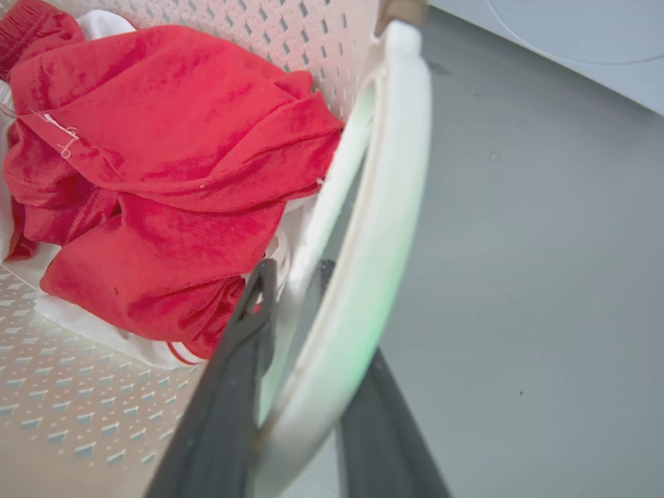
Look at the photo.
Estimate how far from the lens the surface at (425, 395) is. Give it in cm. Number only.
Answer:
27.3
Calculate the distance from the surface at (115, 412) to the surface at (38, 309). Give it in cm. Number only.
Answer:
8.5
I want to know how far the surface at (38, 309) is from the camera. Give it in cm. Number only.
Answer:
18.8
